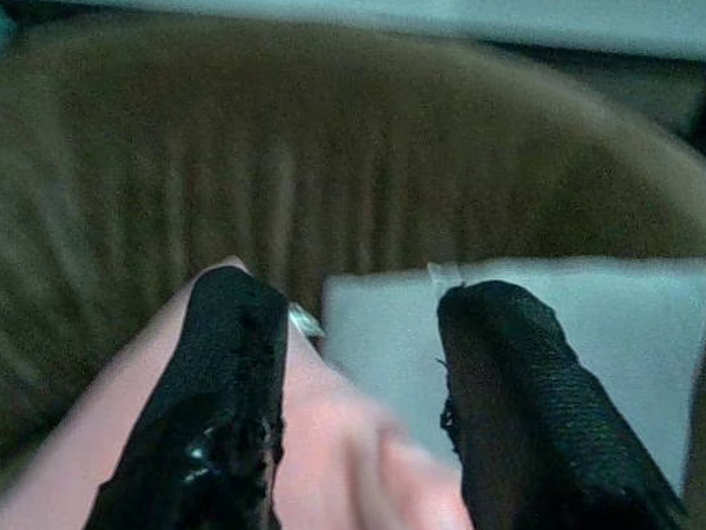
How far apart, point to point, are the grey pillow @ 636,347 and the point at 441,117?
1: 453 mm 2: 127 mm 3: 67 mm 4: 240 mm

4

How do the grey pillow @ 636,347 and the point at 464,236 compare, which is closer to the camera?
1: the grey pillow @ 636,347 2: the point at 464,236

1

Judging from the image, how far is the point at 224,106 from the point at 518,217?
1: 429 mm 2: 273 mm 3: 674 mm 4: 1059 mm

2

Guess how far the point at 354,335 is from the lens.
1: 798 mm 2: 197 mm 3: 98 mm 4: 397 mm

4

